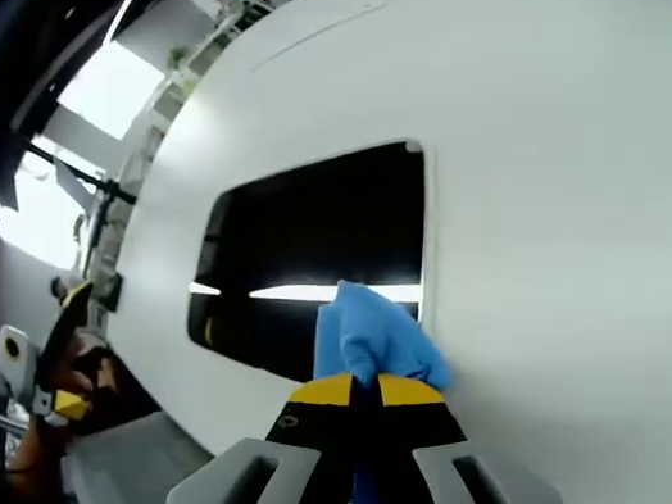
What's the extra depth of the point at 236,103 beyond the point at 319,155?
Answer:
17.6 centimeters.
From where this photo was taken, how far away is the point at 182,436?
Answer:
21.0 centimeters.
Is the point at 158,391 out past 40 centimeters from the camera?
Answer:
No.
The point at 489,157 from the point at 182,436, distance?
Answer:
37.6 centimeters.
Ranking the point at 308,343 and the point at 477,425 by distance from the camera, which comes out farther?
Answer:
The point at 308,343.
